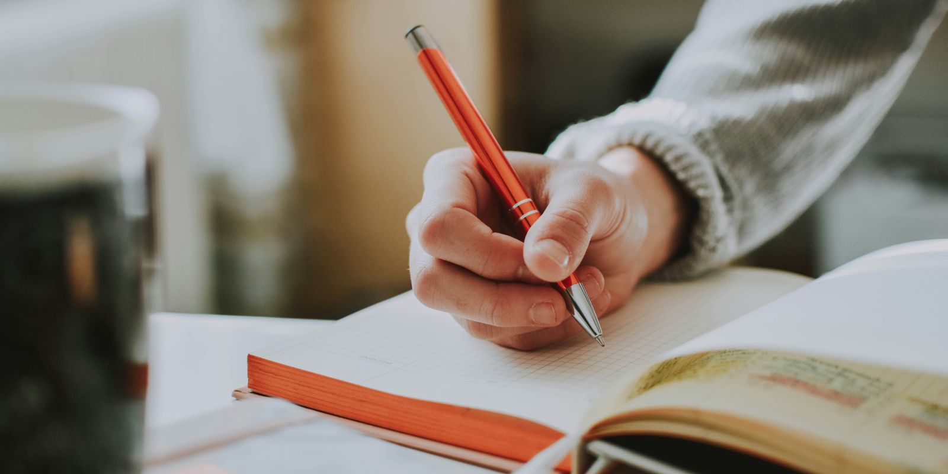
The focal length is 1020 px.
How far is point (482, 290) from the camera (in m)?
0.31
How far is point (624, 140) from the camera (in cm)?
41.1
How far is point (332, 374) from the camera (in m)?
0.29
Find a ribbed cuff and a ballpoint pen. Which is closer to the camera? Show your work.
Ribbed cuff: at (678, 157), depth ≈ 40.5 cm
Ballpoint pen: at (493, 164), depth ≈ 32.9 cm
Compare the depths: 32.9 < 40.5
Closer to the camera: ballpoint pen
